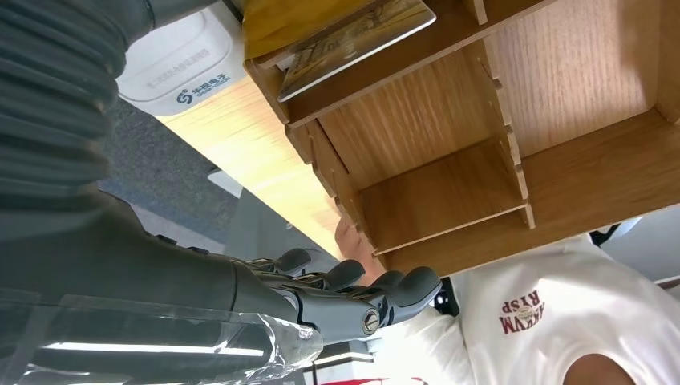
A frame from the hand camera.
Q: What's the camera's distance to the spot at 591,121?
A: Around 22.1 cm
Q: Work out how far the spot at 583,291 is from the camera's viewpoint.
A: Around 63.4 cm
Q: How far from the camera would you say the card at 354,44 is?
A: Around 11.8 cm
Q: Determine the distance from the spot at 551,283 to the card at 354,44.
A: Around 70.3 cm
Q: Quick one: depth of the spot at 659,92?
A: Around 20.7 cm
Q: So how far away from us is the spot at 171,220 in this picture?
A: Around 171.4 cm
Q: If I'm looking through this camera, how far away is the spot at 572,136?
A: Around 22.7 cm
